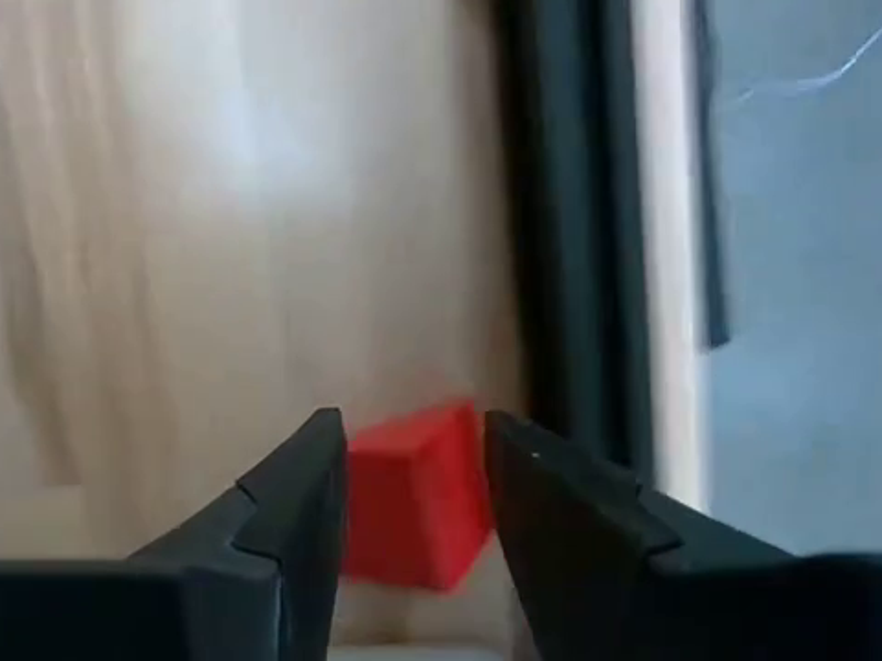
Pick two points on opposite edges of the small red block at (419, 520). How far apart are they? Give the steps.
True size ≈ 3.8 cm
Edge pixels: (417, 587), (423, 407)
Size in the image = √((423 − 417)² + (587 − 407)²) = 180 px
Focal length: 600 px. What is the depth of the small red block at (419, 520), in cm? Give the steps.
Depth = focal length × true size / size in the image = 600 × 3.8 / 180 = 12.7 cm
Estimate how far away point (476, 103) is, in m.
0.127
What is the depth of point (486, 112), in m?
0.127
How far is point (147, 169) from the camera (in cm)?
11.6
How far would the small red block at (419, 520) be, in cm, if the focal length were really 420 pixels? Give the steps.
Depth = focal length × true size / size in the image = 420 × 3.8 / 180 = 8.9 cm
